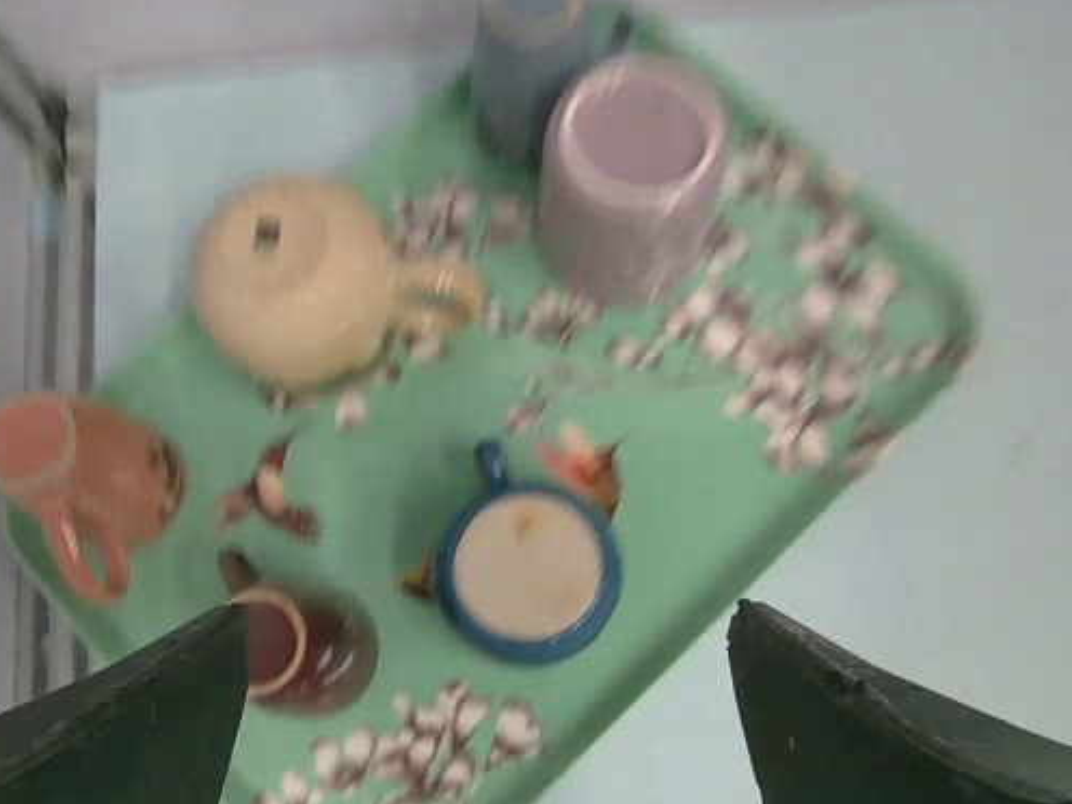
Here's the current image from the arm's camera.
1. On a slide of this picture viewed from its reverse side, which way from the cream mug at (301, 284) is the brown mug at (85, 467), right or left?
right
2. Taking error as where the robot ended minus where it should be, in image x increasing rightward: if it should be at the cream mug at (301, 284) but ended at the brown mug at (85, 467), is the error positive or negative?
negative
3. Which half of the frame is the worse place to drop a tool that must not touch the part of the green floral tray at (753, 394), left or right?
right
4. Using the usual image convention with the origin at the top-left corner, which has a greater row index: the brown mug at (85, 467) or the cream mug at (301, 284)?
the brown mug
